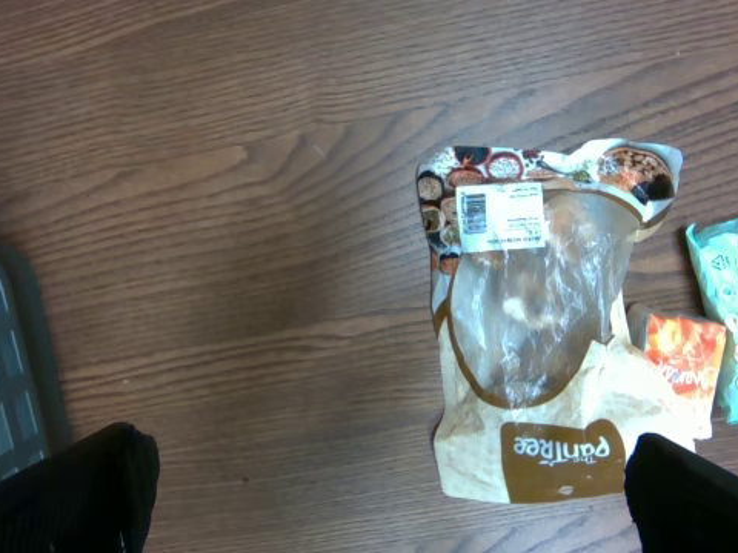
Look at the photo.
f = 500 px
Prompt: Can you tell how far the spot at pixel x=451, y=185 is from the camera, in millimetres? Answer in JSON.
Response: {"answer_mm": 297}

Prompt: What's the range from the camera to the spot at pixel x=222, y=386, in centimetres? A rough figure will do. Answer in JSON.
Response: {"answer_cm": 33}

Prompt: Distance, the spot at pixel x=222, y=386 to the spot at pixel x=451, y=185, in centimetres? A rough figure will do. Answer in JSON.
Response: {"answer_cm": 20}

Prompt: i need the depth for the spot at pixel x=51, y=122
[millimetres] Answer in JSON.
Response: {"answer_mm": 329}

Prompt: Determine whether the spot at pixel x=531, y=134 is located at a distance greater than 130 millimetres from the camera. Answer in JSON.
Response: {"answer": true}

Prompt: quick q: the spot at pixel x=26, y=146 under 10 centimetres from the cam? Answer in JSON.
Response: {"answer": false}

